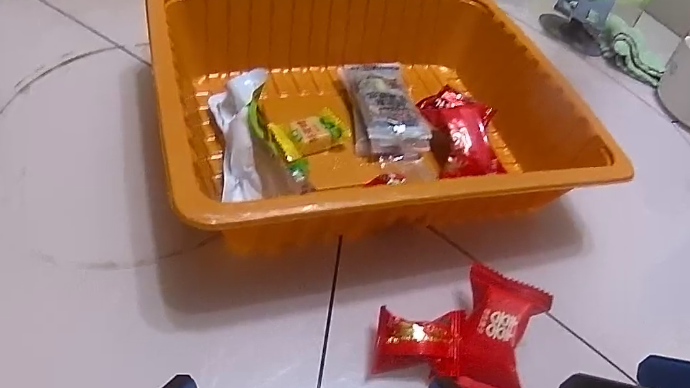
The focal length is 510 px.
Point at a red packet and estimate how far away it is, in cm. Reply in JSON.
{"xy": [401, 345], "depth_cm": 24.1}
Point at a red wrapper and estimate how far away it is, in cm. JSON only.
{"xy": [462, 147], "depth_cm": 31.4}
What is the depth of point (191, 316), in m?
0.250
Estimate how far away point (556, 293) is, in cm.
29.7
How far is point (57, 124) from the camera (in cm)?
31.0
